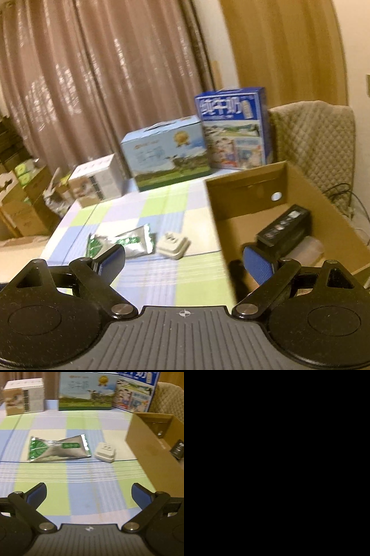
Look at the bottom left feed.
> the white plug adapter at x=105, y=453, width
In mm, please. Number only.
66
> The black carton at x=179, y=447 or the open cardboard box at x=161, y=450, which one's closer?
open cardboard box
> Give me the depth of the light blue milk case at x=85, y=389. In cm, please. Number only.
62.5
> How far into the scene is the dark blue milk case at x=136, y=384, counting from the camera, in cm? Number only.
65.5
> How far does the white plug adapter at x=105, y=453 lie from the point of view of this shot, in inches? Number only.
18.0
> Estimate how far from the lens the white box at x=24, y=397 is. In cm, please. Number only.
55.5
